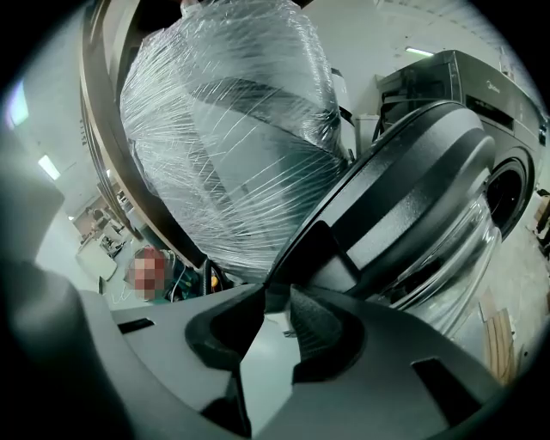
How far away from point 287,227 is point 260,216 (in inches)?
2.90

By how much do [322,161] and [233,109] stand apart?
19.6cm

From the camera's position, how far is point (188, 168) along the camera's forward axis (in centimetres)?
26.8

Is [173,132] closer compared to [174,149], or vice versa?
[173,132]

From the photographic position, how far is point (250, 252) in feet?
1.41

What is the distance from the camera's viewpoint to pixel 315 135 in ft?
0.72

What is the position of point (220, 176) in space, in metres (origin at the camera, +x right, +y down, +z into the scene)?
(-0.127, -0.100, 0.268)

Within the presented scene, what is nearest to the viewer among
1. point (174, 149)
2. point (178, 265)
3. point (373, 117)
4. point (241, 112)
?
point (241, 112)

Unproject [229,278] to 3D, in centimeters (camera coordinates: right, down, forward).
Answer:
(-29.6, 35.1, 73.0)

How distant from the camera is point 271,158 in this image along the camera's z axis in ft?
0.77

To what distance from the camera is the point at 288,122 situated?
200mm

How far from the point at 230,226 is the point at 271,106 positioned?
31.0cm

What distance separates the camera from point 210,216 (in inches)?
14.17

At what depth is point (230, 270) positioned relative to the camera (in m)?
0.60

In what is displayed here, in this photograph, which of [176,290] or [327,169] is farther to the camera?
[176,290]

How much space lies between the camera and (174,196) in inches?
13.61

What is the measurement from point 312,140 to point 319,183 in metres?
0.09
